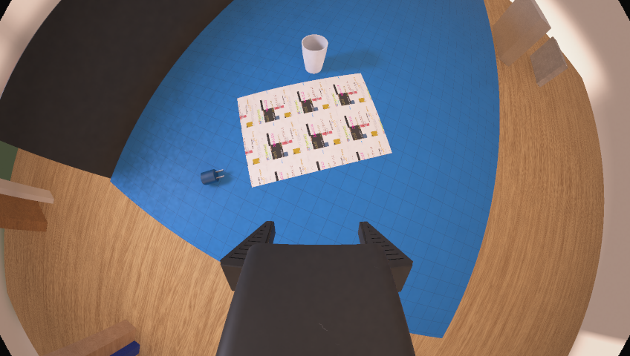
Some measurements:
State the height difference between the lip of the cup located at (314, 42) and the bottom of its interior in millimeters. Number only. 82
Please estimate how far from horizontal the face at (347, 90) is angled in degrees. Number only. 0
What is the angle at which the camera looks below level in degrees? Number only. 79
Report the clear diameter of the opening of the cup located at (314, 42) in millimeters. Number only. 51
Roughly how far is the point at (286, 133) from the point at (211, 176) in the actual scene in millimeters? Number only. 175
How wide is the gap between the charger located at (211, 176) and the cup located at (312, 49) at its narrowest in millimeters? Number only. 289
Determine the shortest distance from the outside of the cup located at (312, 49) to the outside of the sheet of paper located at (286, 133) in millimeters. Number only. 19
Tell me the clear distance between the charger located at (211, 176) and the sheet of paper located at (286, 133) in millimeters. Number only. 49
